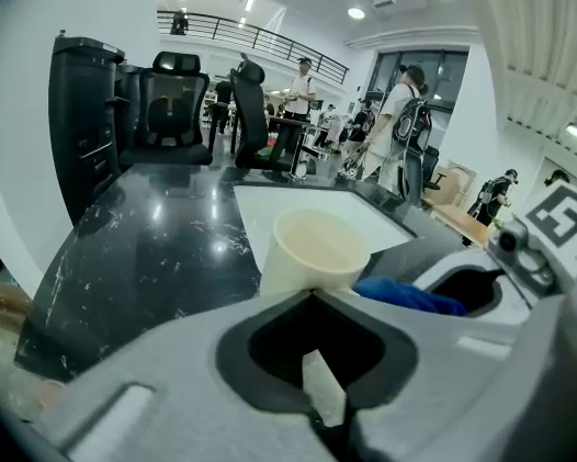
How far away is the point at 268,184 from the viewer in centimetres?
44.5

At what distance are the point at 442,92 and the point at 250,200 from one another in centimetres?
609.3

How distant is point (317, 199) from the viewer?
45.5cm

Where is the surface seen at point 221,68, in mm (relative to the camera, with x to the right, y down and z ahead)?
(-2220, -4732, 3480)

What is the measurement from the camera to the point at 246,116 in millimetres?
875

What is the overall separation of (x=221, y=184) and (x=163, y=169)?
17.1 cm

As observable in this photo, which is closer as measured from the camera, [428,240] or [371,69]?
[428,240]

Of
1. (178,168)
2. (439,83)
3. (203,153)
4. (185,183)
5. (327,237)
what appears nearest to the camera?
(327,237)

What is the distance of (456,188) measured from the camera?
8.412ft

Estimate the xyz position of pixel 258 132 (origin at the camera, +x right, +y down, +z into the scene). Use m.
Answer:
(-0.225, -0.678, 1.031)

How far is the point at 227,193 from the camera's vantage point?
346 mm

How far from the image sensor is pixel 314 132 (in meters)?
0.444

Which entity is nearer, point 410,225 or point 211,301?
point 211,301

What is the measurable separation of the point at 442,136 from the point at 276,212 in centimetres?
546.7

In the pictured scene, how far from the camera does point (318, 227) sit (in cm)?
14.5

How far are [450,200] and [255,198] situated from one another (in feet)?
14.791

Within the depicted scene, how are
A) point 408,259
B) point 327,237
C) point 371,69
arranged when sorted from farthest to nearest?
point 371,69 → point 408,259 → point 327,237

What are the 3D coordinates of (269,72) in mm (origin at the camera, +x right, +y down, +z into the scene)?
(-786, -4993, 3945)

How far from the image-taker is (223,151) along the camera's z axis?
2693 mm

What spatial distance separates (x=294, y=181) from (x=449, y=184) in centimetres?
436.3

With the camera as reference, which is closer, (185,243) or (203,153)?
(185,243)

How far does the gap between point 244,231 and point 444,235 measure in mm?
627

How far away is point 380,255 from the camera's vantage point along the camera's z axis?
0.913 feet
